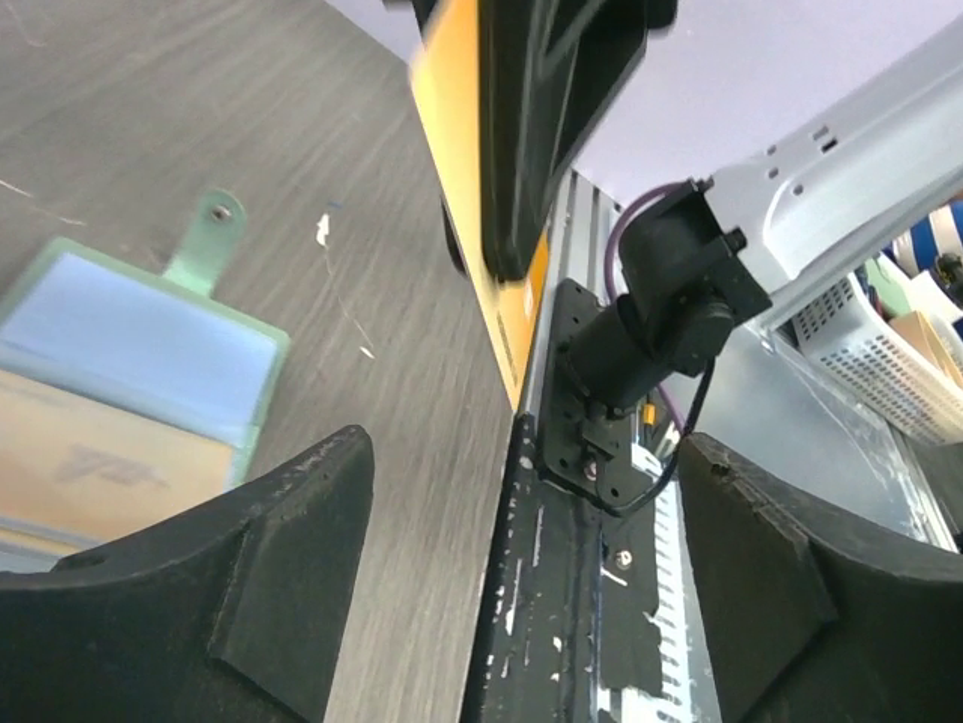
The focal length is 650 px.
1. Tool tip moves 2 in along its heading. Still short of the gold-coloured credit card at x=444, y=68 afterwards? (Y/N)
N
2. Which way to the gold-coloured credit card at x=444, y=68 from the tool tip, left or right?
Left.
